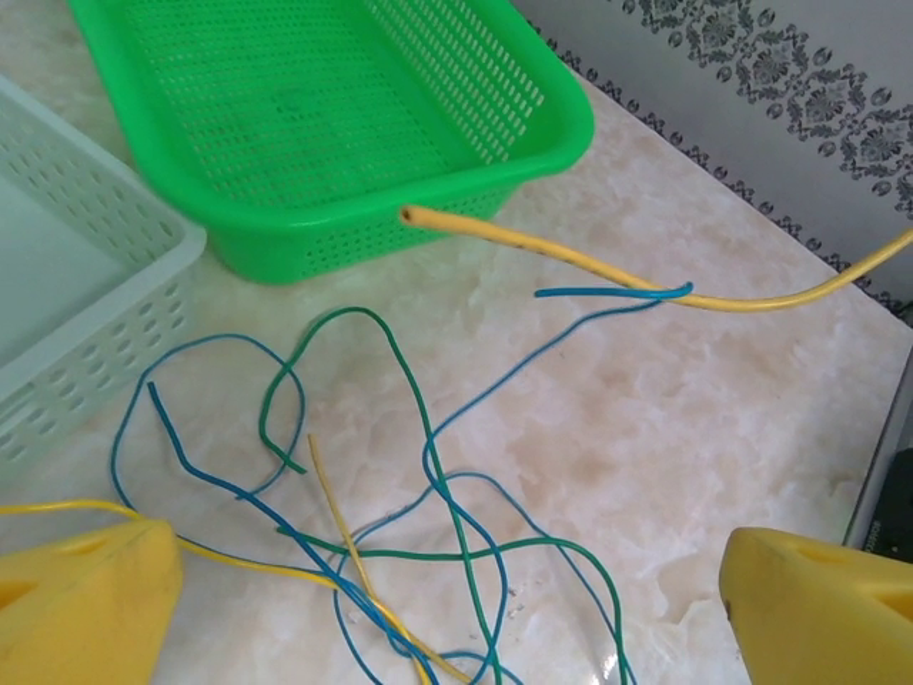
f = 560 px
> Tell me how far into the scene the white basket at (96, 256) sits, measured from the camera. (Unit: centimeters) Use a full sentence.
The scene depth at the white basket at (96, 256) is 31.5 centimeters.
> my fingertips and the green plastic basket at (287, 122), less than 70 centimeters apart?
Yes
> Could you tell me how far to the left or right the white basket at (96, 256) is from the fingers, in centimeters? Use a full sentence.
The sideways correction needed to align the end effector with the white basket at (96, 256) is 20.1 centimeters to the left.
